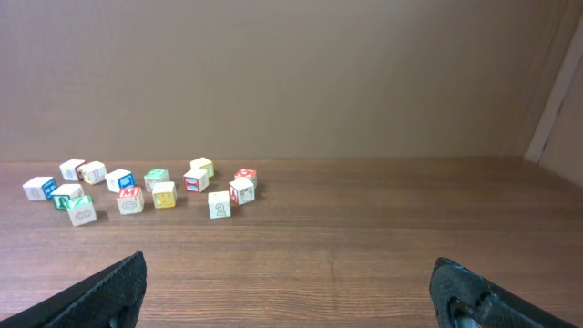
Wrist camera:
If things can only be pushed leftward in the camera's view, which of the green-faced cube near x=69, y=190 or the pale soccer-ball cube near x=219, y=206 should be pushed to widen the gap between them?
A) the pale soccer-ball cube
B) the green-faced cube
B)

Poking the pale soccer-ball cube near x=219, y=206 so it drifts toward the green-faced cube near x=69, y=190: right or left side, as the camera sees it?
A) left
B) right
B)

